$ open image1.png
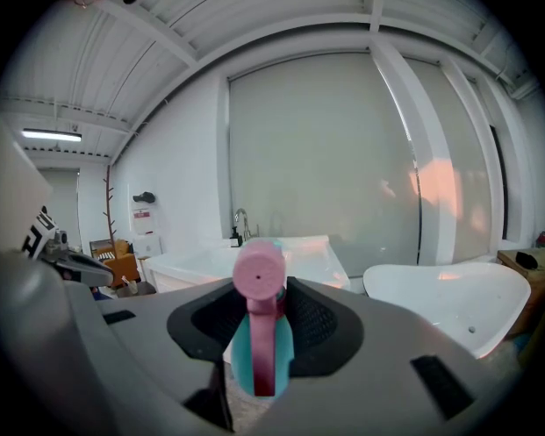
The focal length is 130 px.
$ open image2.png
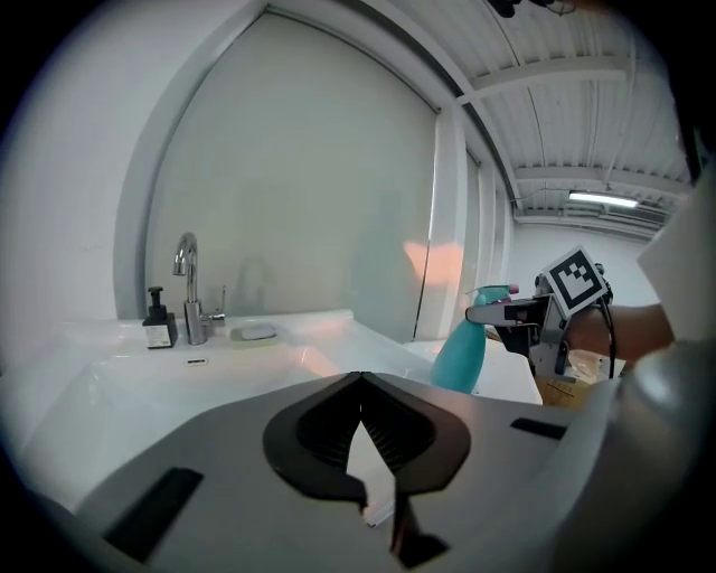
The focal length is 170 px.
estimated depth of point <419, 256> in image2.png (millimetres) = 1117
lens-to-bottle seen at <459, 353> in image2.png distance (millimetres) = 232
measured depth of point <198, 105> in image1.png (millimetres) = 983
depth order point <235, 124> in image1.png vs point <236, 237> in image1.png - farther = point <235, 124> in image1.png
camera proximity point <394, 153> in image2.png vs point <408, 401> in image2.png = point <408, 401> in image2.png
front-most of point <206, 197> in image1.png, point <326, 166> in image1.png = point <326, 166> in image1.png
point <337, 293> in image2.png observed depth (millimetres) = 765
